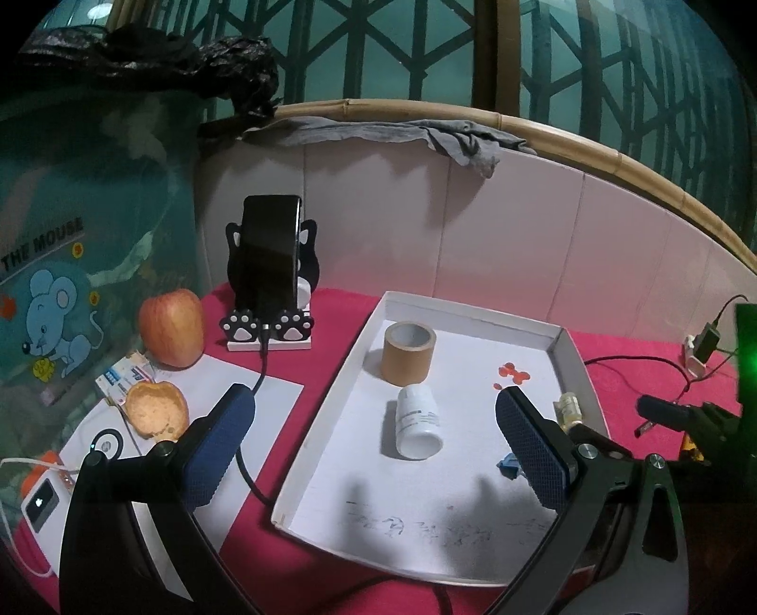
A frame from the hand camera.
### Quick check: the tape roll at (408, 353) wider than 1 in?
Yes

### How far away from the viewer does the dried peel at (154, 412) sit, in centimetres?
20.1 cm

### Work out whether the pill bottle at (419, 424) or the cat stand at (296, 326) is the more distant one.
The cat stand

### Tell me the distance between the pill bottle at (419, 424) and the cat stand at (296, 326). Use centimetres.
17.4 cm

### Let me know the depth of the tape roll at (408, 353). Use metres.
0.266 m

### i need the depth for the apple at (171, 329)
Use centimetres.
24.2 cm

